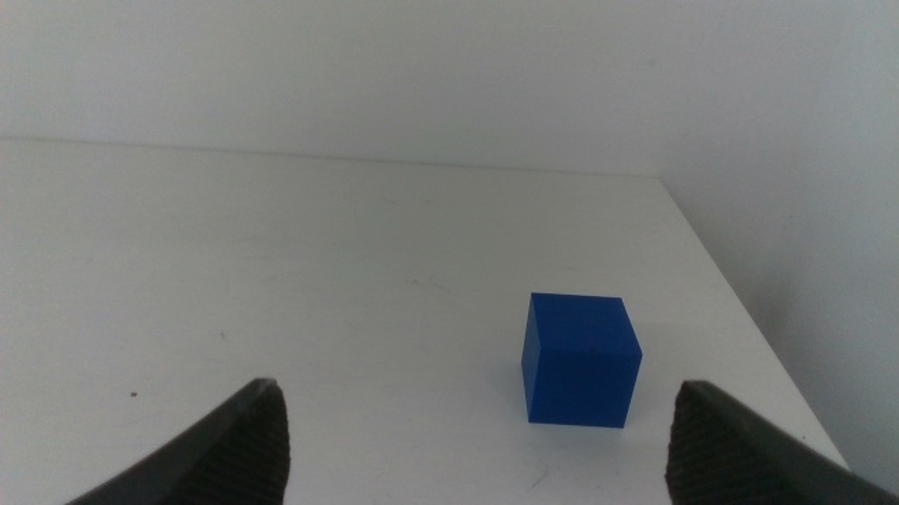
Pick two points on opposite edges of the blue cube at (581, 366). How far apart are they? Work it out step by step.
Actual size ~ 7.0 cm
Opposite edges: (578, 425), (585, 297)
Apparent size = sqrt((585 - 578)**2 + (425 - 297)**2) = 128 px
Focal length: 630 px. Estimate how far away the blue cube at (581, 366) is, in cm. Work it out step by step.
Depth = focal length * actual size / apparent size = 630 * 7.0 / 128 = 34.5 cm
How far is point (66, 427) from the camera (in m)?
0.316
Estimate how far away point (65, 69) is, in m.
0.615
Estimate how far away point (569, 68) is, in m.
0.607
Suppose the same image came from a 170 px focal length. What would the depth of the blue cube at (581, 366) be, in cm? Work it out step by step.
Depth = focal length * actual size / apparent size = 170 * 7.0 / 128 = 9.3 cm
